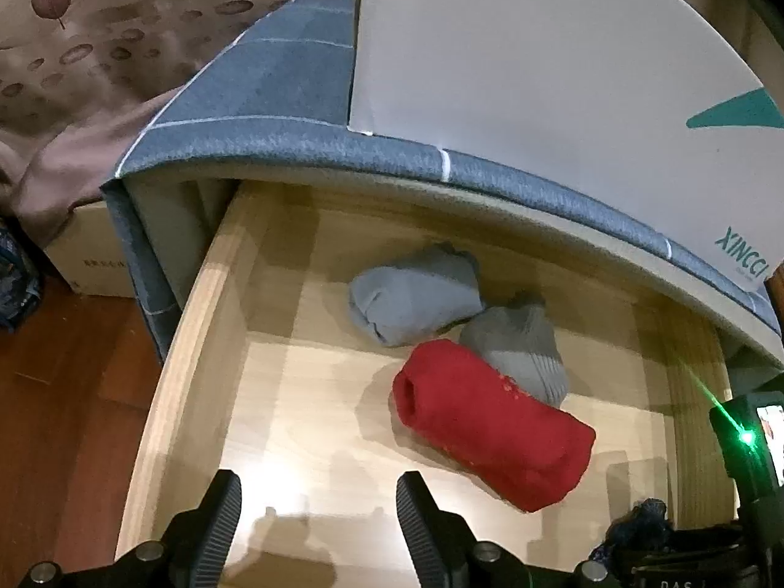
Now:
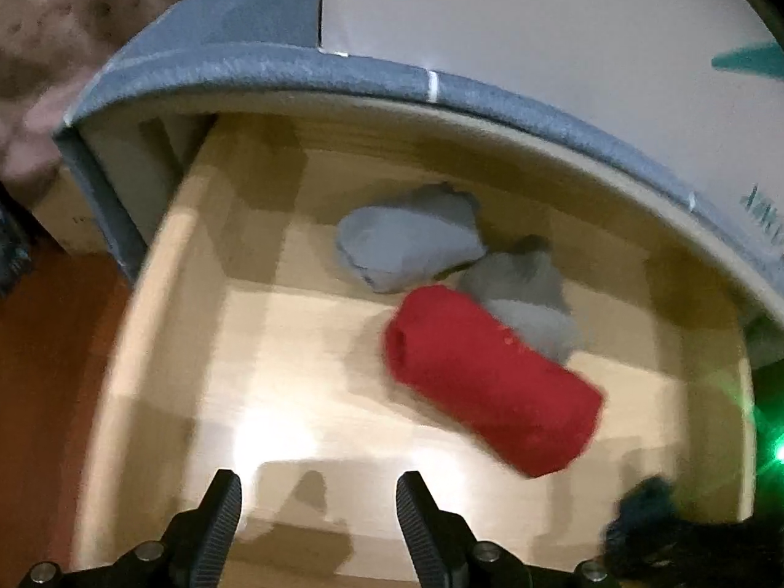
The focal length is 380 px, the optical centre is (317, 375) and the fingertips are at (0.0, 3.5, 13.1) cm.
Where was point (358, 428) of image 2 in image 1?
[368, 471]
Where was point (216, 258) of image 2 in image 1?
[240, 312]
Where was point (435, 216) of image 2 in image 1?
[439, 276]
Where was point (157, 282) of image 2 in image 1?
[191, 332]
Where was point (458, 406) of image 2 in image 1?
[460, 449]
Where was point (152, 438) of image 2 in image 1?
[181, 476]
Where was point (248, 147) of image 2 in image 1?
[268, 207]
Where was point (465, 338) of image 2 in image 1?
[467, 386]
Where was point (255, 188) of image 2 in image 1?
[273, 246]
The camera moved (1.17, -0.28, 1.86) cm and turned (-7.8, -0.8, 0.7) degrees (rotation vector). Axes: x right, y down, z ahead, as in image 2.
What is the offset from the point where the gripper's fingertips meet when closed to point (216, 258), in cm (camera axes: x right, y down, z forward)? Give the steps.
In image 1: (240, 312)
Lens distortion: too large to triangulate
Estimated depth ≈ 19.8 cm
Right of the camera ≈ -5.6 cm
Down from the camera ≈ -6.5 cm
From the fingertips = (right, down, depth) - fingertips = (-5.6, -6.5, 19.8) - (0.0, 3.5, 13.1) = (-5.6, -10.0, 6.7) cm
Would the fingertips close on that exact spot? no
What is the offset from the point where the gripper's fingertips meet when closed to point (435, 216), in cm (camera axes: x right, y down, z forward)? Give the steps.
In image 1: (439, 276)
Lens distortion: too large to triangulate
Estimated depth ≈ 19.6 cm
Right of the camera ≈ 6.7 cm
Down from the camera ≈ -9.1 cm
From the fingertips = (right, down, depth) - fingertips = (6.7, -9.1, 19.6) - (0.0, 3.5, 13.1) = (6.7, -12.6, 6.5) cm
Would the fingertips close on that exact spot? no
